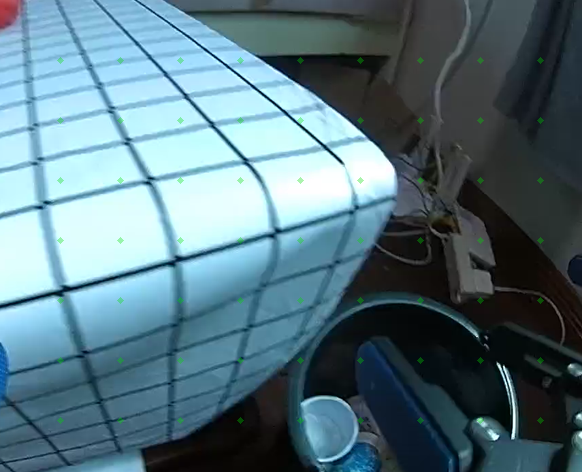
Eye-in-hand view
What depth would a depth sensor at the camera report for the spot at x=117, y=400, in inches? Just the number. 8.7
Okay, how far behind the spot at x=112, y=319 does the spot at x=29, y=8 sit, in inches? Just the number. 9.1
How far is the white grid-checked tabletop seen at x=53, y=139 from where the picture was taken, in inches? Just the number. 7.2
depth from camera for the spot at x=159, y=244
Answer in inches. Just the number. 6.1
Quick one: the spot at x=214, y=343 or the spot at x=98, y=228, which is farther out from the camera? spot at x=214, y=343
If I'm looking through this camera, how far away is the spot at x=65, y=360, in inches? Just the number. 6.1
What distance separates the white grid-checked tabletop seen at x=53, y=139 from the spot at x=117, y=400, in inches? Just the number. 6.2
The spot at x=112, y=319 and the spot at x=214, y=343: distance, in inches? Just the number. 3.2
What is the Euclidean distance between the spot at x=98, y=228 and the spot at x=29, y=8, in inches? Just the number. 17.3
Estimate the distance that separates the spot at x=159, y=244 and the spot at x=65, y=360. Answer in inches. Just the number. 2.7
